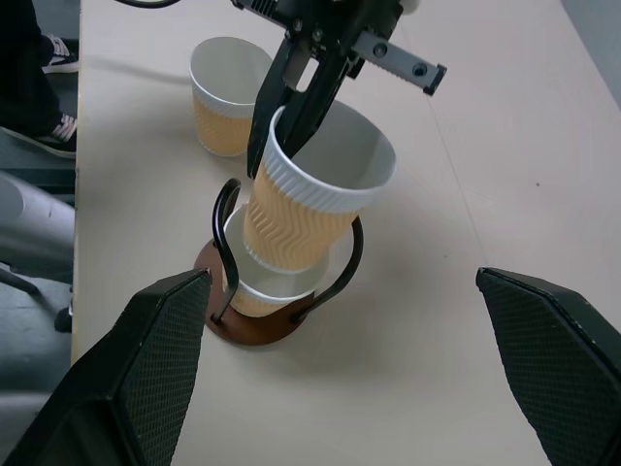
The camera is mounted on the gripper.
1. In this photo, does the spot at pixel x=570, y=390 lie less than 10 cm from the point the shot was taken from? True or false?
True
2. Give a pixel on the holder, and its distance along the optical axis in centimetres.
x=253, y=321, 31.4 cm
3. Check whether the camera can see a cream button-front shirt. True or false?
False
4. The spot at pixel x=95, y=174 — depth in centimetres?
32.7 cm, roughly.
